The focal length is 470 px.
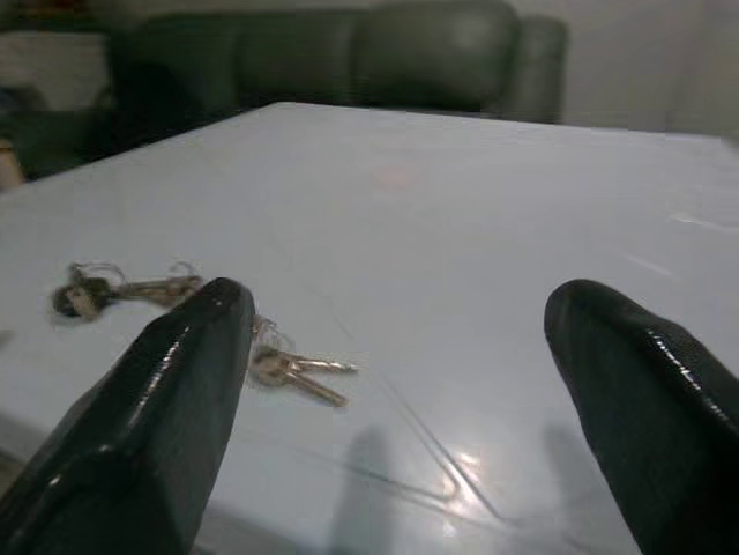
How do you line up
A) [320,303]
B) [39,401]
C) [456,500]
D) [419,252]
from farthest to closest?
[419,252]
[320,303]
[39,401]
[456,500]

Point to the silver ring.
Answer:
(267, 328)

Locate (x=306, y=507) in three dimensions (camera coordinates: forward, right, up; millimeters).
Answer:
(165, -22, -84)

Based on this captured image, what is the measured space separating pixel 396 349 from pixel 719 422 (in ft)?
0.600

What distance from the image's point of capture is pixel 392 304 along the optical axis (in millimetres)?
275

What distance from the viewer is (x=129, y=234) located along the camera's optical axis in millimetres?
369

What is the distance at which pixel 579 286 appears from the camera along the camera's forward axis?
0.096 metres

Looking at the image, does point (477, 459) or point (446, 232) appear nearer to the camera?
point (477, 459)

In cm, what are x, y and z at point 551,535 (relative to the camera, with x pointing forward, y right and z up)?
(15.4, 6.0, -8.8)

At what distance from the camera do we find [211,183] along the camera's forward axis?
48.0 centimetres

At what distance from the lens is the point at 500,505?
0.164 m

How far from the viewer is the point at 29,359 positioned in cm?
23.8

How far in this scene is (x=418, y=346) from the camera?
9.48 inches

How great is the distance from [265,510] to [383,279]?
0.548ft

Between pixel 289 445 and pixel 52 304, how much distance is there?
0.190 meters

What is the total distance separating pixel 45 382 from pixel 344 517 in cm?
16.3

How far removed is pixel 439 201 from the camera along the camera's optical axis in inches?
17.01

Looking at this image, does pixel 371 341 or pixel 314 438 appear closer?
pixel 314 438
